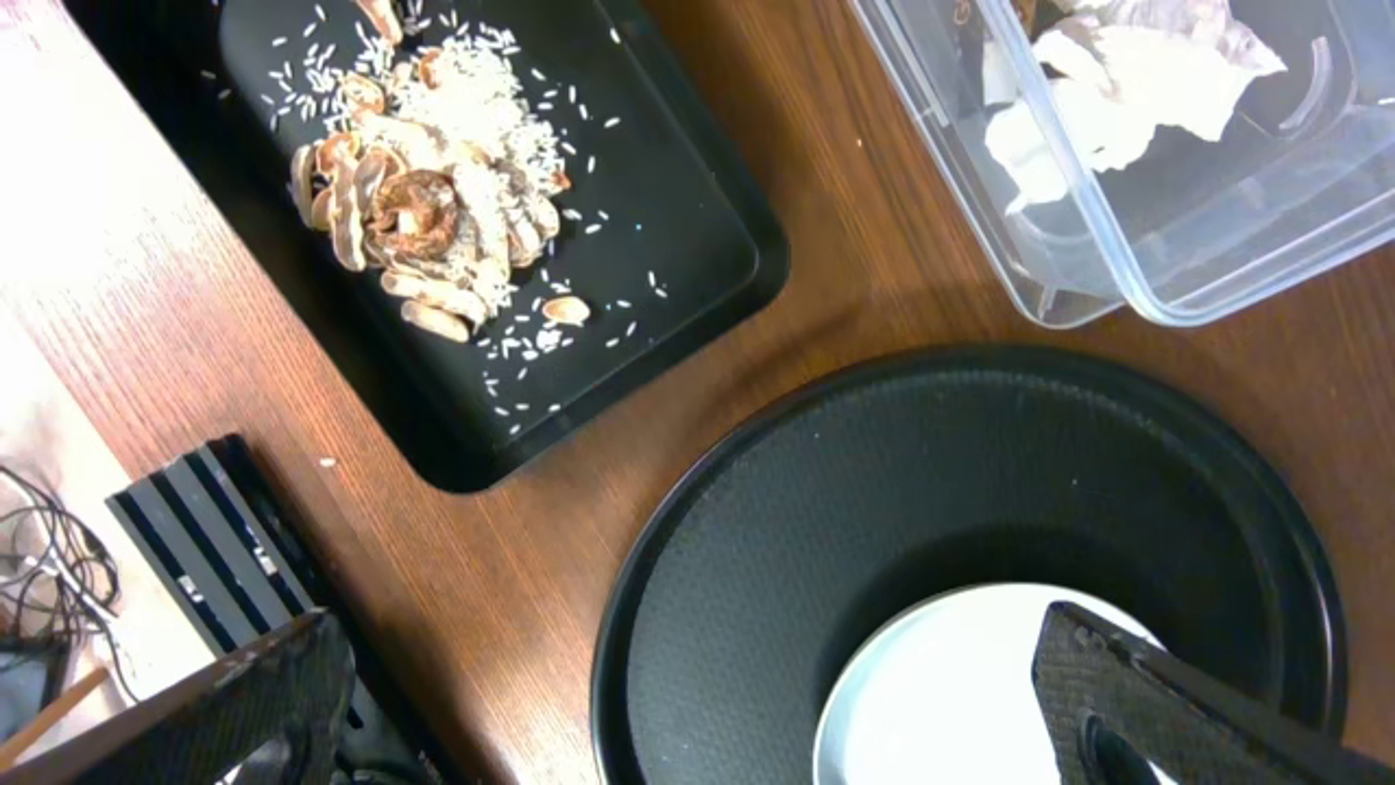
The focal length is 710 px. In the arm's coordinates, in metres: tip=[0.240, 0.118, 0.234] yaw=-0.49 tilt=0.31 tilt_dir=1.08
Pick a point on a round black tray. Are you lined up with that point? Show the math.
Round black tray: pixel (962, 467)
Where the gripper would land: (697, 389)
Offset right in the picture ≈ 0.128 m
Offset up in the picture ≈ -0.037 m
Picture right, in the arm's axes = (cos(yaw), sin(yaw)) = (cos(-0.49), sin(-0.49)) = (0.882, -0.471)
Picture up, in the arm's axes = (-sin(yaw), cos(yaw)) = (0.471, 0.882)
Move = offset right · picture right + offset up · picture up = 0.128 · (0.882, -0.471) + (-0.037) · (0.471, 0.882) = (0.095, -0.093) m
New position = tip + move = (0.240, 0.118) + (0.095, -0.093) = (0.335, 0.025) m
Distance to move = √(0.095² + (-0.093)²) = 0.133 m
Lined up (within 0.02 m)? 0.133 ≥ 0.02, so no
